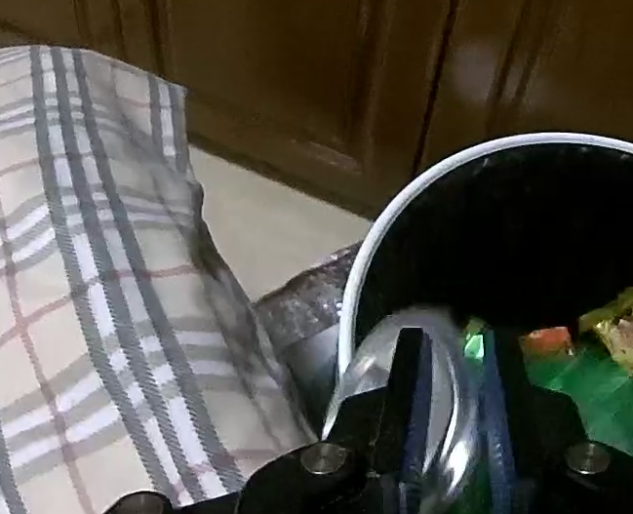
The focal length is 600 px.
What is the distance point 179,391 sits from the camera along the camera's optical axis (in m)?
0.182

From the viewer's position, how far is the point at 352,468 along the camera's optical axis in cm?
8.0

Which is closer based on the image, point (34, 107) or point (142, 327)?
point (142, 327)

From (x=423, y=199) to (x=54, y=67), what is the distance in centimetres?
21.6

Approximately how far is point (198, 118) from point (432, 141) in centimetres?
36.1

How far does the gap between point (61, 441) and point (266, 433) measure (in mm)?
70

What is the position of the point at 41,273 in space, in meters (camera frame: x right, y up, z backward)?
(-0.105, -0.008, -0.212)

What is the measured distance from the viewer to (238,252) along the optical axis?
847mm

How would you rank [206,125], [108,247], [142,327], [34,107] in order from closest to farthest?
[142,327]
[108,247]
[34,107]
[206,125]

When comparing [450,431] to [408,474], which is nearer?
[408,474]

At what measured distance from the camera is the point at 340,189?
0.824 meters

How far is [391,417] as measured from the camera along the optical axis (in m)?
0.093

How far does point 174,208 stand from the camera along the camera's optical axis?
26.0cm

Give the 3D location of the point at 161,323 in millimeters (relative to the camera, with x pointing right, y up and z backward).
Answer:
(-53, -23, -200)

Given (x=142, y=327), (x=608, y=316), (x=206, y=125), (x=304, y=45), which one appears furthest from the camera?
(x=206, y=125)

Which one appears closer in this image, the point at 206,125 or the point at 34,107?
the point at 34,107

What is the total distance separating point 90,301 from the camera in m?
0.202

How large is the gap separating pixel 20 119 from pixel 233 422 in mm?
183

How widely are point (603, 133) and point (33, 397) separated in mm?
563

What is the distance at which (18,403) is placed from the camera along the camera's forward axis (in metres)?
0.189

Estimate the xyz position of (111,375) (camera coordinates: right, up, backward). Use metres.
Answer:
(-0.069, -0.039, -0.190)

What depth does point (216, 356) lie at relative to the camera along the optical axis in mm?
200

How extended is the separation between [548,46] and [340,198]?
39.5cm
